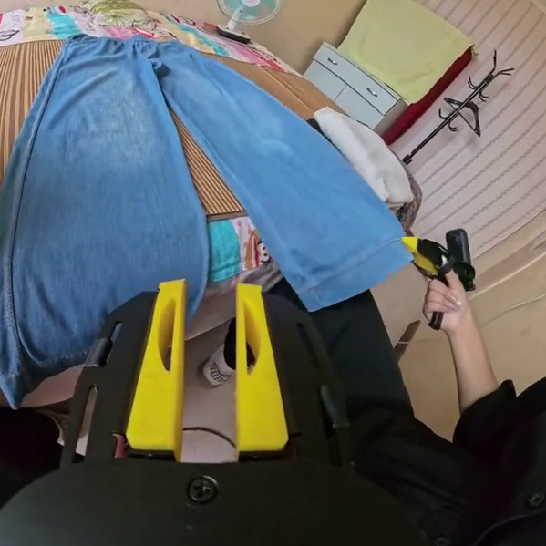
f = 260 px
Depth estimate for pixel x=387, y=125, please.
2.17m
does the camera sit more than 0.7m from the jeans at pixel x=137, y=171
no
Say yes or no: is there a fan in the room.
Yes, there is.
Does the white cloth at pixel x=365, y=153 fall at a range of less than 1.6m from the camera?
yes
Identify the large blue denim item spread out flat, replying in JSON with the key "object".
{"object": "jeans"}
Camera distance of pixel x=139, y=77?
0.48m
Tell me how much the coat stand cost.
I can't tell its price from the photo.
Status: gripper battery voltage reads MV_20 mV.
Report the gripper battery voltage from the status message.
MV_20 mV
